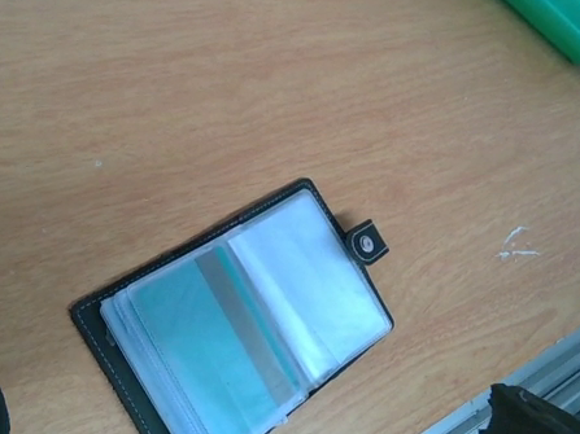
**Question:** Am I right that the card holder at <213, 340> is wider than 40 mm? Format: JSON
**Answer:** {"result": true}

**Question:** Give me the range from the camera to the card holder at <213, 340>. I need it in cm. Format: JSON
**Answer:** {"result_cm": 24.5}

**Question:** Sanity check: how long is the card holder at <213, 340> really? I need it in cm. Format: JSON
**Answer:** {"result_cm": 15.2}

